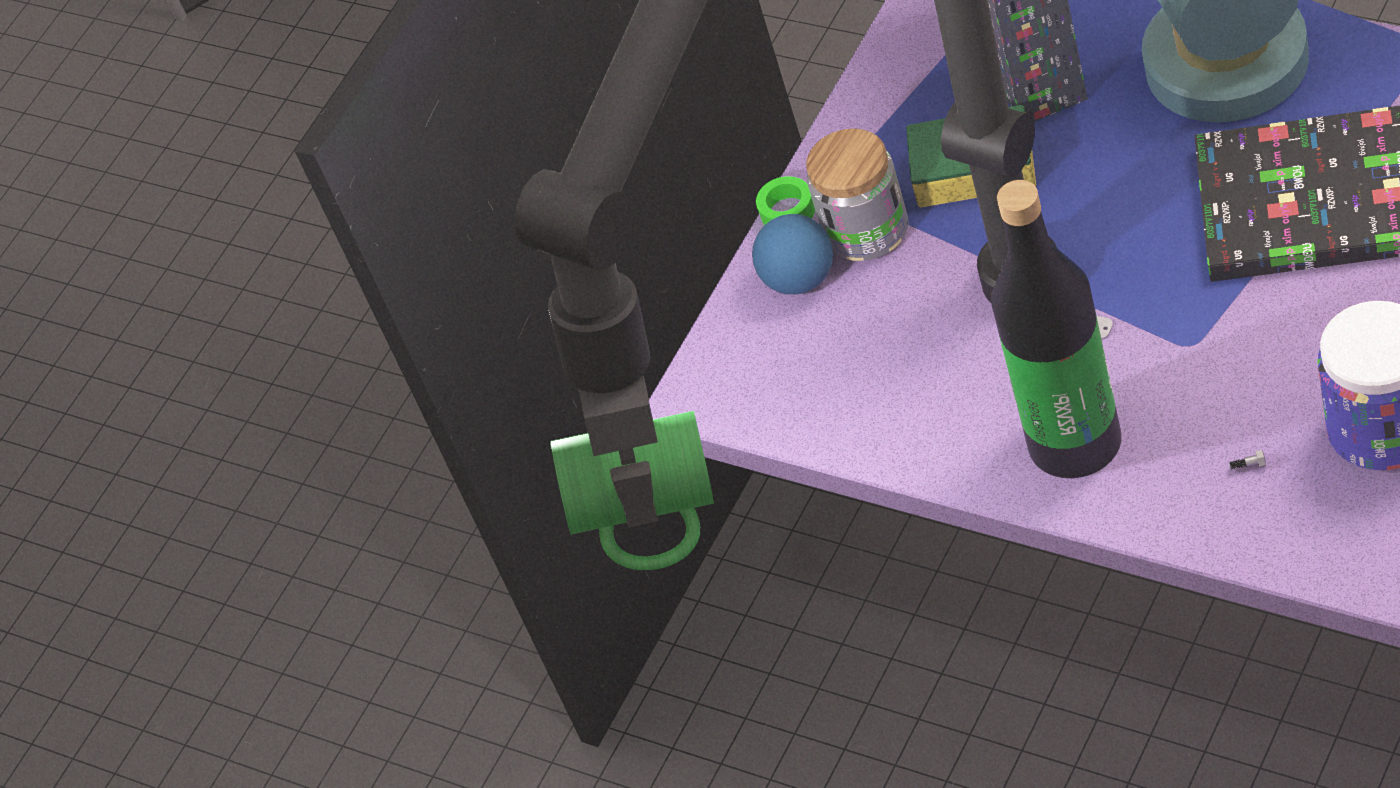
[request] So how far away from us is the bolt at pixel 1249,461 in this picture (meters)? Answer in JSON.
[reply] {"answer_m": 2.5}
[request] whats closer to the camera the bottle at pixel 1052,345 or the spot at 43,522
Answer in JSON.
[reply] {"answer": "bottle at pixel 1052,345"}
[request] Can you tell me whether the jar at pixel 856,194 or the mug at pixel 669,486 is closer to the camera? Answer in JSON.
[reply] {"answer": "mug"}
